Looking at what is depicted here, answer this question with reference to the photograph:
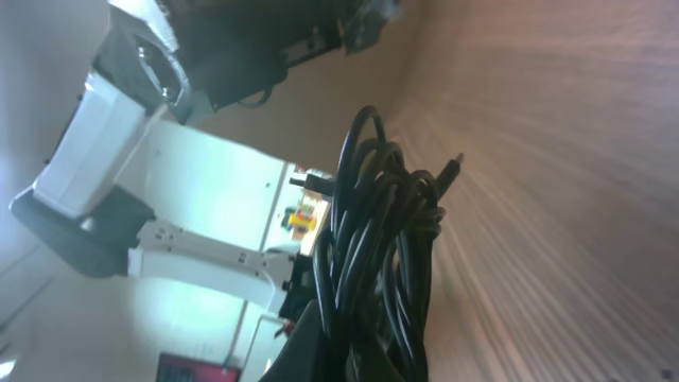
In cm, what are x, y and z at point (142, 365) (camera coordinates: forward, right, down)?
(294.4, -167.1, 151.6)

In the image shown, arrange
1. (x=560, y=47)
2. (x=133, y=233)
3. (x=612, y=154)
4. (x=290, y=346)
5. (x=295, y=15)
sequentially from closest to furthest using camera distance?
(x=290, y=346), (x=295, y=15), (x=612, y=154), (x=560, y=47), (x=133, y=233)

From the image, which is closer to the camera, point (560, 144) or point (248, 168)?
point (560, 144)

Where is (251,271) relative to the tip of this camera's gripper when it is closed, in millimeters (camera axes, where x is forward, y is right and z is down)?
(334, -105, 66)

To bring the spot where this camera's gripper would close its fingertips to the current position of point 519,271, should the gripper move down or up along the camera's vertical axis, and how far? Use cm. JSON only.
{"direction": "down", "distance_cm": 3.3}

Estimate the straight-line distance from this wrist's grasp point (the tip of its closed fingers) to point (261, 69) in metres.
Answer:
0.165

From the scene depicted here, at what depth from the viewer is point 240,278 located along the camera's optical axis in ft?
1.382

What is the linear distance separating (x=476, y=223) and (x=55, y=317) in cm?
349.8

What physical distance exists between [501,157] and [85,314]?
11.187 feet

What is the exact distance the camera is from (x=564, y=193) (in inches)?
10.39

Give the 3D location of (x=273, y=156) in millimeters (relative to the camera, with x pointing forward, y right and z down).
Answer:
(983, -179, -96)

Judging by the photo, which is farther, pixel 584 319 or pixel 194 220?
pixel 194 220

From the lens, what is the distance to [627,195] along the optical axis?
0.707ft

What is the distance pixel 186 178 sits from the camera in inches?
106.24

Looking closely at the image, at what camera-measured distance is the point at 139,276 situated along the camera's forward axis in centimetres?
40.5

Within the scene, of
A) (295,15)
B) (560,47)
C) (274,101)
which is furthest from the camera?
(274,101)

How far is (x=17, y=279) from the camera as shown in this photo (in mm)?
2545

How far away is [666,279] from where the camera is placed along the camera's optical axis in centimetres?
18.3

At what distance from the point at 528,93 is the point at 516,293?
19.6cm

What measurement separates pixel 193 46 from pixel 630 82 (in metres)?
0.289

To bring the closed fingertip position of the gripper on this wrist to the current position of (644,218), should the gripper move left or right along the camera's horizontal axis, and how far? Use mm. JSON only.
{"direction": "right", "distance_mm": 183}

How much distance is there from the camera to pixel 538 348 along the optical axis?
24.8 cm

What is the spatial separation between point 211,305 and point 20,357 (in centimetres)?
156.2

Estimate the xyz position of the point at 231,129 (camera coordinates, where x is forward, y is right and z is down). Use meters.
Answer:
(0.942, -0.286, -0.165)

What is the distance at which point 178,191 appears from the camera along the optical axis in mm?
2735

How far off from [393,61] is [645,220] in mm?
729

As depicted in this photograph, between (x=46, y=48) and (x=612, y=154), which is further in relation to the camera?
(x=46, y=48)
